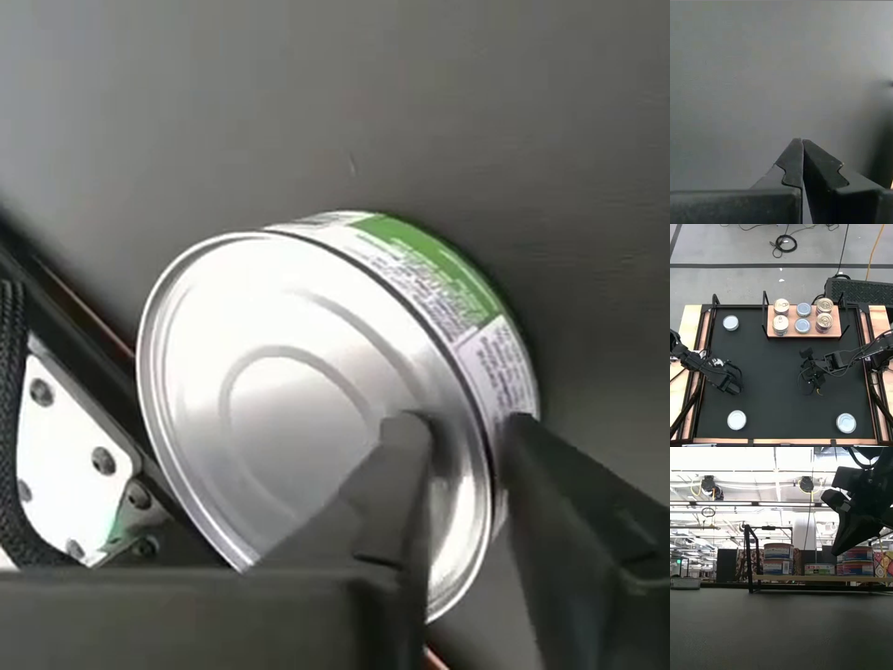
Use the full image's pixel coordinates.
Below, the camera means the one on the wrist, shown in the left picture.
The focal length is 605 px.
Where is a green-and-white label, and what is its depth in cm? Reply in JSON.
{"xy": [447, 292], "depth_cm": 10.1}
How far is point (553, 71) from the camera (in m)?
0.098
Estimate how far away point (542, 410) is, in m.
0.119
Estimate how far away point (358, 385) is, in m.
0.103
